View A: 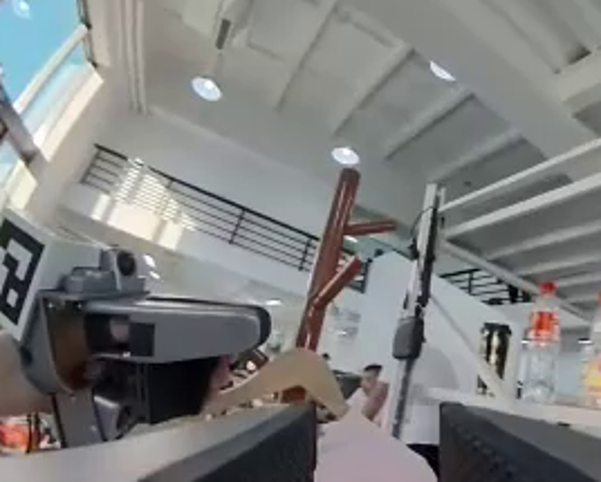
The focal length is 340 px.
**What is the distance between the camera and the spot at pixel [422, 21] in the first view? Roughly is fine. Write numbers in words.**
one hundred eight centimetres

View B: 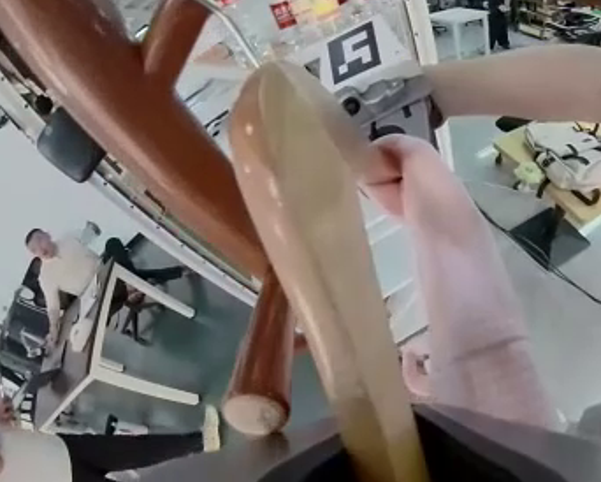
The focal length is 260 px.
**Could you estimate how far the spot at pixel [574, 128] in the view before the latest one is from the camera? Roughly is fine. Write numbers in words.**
one hundred twenty-three centimetres

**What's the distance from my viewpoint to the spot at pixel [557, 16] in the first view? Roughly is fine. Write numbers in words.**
one hundred one centimetres

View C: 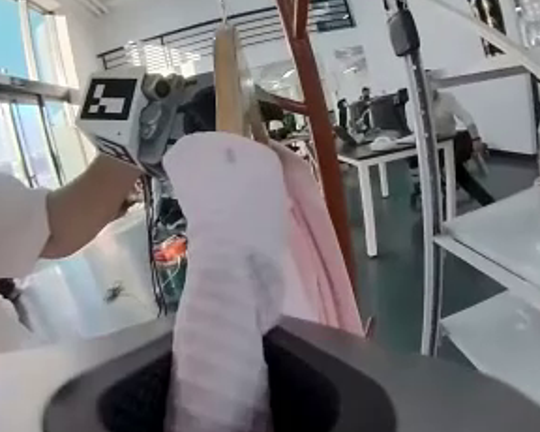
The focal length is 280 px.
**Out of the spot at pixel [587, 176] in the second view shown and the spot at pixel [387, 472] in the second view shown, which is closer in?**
the spot at pixel [387, 472] in the second view shown

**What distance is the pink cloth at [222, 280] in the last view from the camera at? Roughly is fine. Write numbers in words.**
nine centimetres

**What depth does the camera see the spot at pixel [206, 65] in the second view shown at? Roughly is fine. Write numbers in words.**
thirty-eight centimetres

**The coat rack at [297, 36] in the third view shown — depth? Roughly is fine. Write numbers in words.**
thirty-four centimetres

